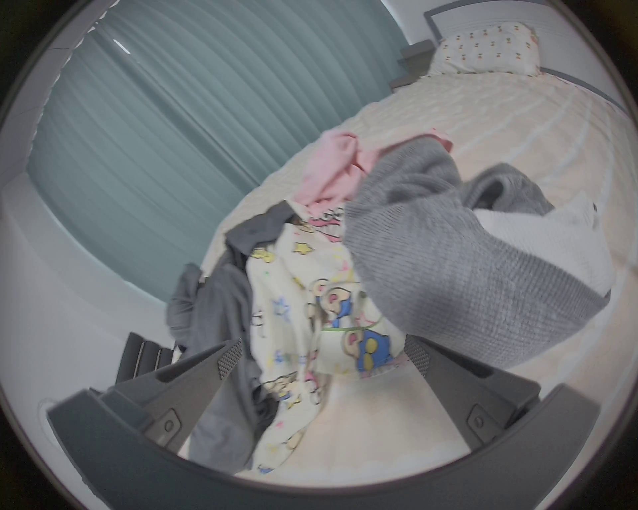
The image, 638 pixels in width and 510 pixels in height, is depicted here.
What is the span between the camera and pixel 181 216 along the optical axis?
112.1 cm

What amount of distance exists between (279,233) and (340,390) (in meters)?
0.177

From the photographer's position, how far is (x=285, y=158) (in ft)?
3.632

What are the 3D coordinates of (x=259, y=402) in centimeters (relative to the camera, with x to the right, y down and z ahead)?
(-5.0, 12.4, 11.2)

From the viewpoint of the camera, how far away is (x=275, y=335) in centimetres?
13.9

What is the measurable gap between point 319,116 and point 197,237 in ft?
4.391

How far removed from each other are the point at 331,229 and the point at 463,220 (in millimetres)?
121

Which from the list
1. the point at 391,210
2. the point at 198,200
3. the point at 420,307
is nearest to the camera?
the point at 420,307

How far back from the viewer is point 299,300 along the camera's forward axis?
153 millimetres

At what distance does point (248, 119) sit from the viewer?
87.9cm

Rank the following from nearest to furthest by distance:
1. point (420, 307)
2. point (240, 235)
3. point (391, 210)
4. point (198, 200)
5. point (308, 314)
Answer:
point (420, 307) → point (391, 210) → point (308, 314) → point (240, 235) → point (198, 200)

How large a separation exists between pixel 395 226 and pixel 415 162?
3.97 inches

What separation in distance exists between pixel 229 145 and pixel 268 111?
0.335 metres

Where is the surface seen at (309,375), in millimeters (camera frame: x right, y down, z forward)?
(-8, 107, 134)

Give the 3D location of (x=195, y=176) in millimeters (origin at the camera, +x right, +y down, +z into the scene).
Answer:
(-870, -556, 983)

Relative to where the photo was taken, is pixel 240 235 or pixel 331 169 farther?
pixel 240 235

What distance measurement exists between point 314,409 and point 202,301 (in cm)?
15.4

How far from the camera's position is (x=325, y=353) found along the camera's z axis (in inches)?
5.43

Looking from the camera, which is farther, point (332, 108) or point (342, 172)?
point (332, 108)

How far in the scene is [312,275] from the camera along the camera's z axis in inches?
6.38

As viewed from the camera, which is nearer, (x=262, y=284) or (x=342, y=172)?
(x=262, y=284)

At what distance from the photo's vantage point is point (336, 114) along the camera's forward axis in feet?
3.268

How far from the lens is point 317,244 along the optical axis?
0.183 metres
